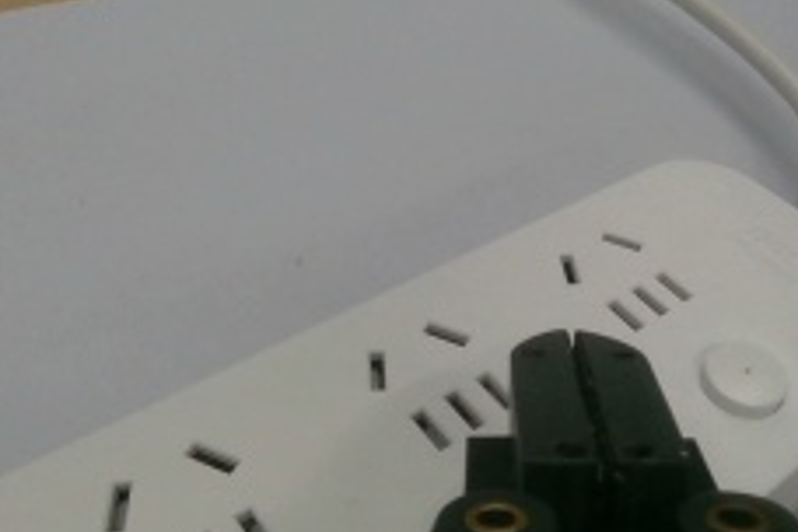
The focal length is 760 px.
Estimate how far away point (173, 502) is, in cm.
10.4
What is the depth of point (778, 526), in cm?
7.2
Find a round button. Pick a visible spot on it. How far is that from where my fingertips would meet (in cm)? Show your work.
Where the fingertips would meet: at (558, 407), depth ≈ 11.4 cm
Round button: at (740, 372), depth ≈ 12.6 cm
Ahead = object depth − fingertip depth = 12.6 − 11.4 = 1.2 cm
Right of the fingertips ≈ 3.1 cm
Down from the fingertips ≈ -0.5 cm
Total distance = √(ahead² + right² + down²) = √(1.2² + 3.1² + (-0.5)²) = 3.4 cm
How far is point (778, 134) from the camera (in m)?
0.227
